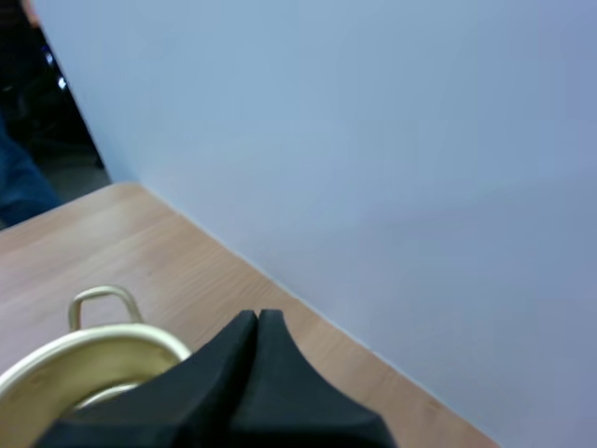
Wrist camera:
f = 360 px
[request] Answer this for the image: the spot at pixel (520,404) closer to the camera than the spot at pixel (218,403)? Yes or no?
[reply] no
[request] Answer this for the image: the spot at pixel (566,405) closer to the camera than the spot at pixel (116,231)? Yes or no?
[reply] yes
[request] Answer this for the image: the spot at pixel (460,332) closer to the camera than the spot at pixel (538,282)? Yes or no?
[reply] no
